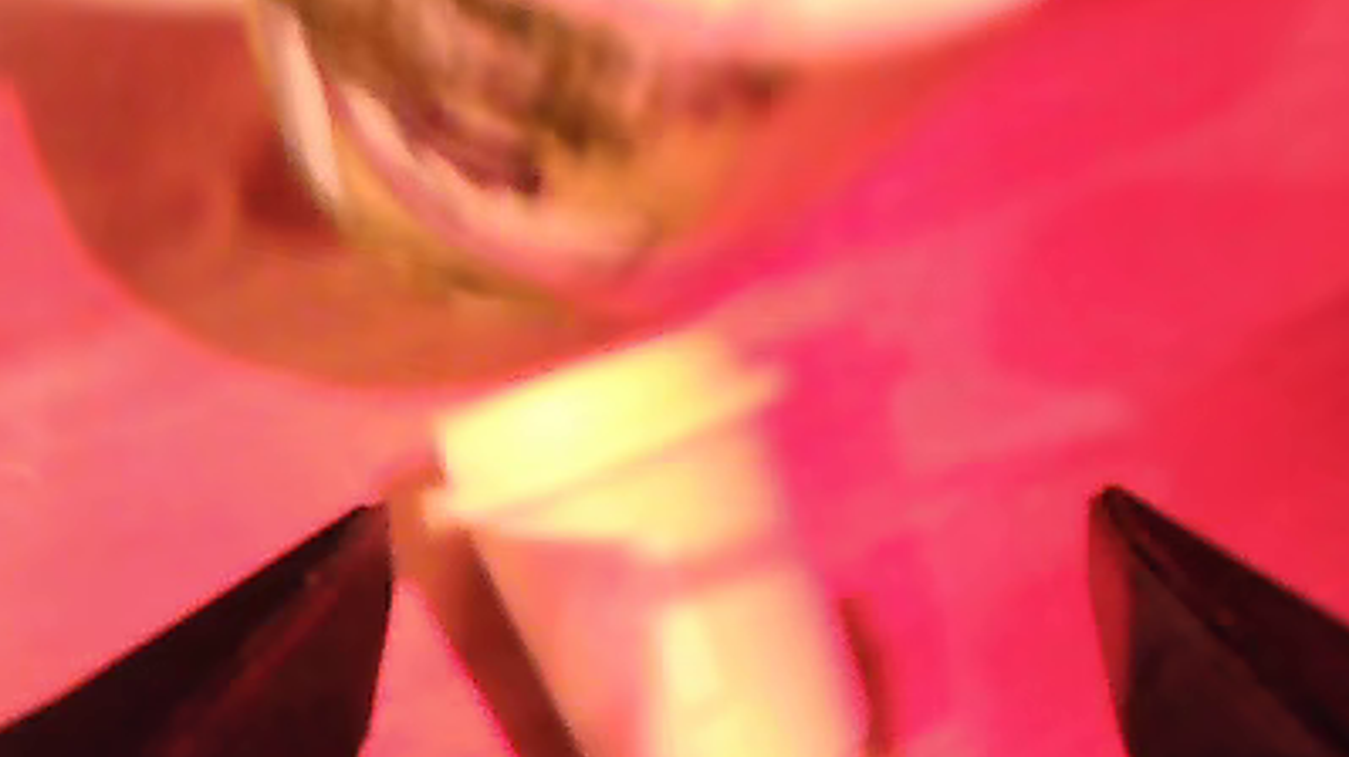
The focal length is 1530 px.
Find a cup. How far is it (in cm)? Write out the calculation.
Location: (613, 488)
Edges: (531, 657), (810, 564)
Span in pixels = √((810 - 531)² + (657 - 564)²) = 294 px
True span ≈ 2.7 cm
Distance from the camera = focal length · true span / span in pixels = 1530 · 2.7 / 294 = 14.1 cm
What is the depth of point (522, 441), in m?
0.141
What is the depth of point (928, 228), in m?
0.186
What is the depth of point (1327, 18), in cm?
21.5
